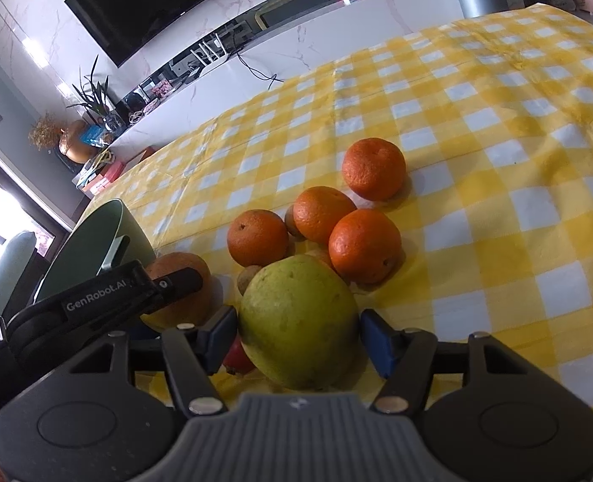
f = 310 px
the surface at (416,370) depth (from camera) - 6.9 centimeters
the surface at (481,386) camera distance - 5.6 centimeters
deeper of the surface at (383,289) and the surface at (508,52) - The surface at (508,52)
